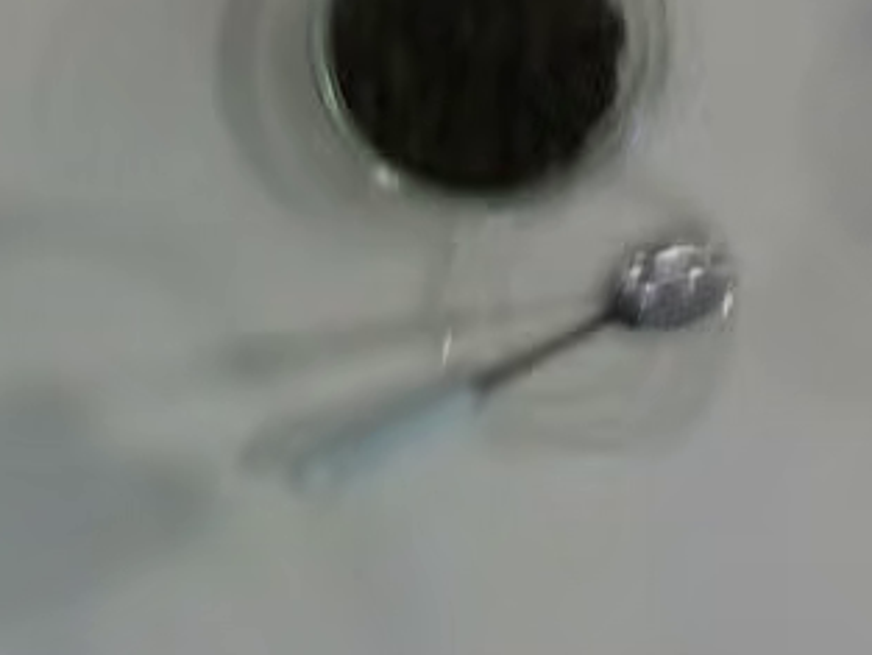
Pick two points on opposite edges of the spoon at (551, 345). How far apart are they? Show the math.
Actual size ≈ 14.5 cm
Endpoints: (291, 476), (727, 258)
Size in pixels = √((727 − 291)² + (476 − 258)²) = 487 px
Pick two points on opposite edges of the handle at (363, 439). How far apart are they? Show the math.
Actual size ≈ 6.4 cm
Endpoints: (273, 469), (480, 402)
Size in pixels = √((480 − 273)² + (469 − 402)²) = 218 px
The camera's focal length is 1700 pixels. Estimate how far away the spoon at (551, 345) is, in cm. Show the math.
Depth = focal length × actual size / size in pixels = 1700 × 14.5 / 487 = 50.6 cm
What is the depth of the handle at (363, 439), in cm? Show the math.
Depth = focal length × actual size / size in pixels = 1700 × 6.4 / 218 = 49.9 cm
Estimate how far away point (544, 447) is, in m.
0.505
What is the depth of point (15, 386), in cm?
48.5
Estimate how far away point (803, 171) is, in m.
0.508
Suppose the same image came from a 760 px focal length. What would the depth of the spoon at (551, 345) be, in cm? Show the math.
Depth = focal length × actual size / size in pixels = 760 × 14.5 / 487 = 22.6 cm
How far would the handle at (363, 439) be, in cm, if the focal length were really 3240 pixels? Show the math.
Depth = focal length × actual size / size in pixels = 3240 × 6.4 / 218 = 95.1 cm
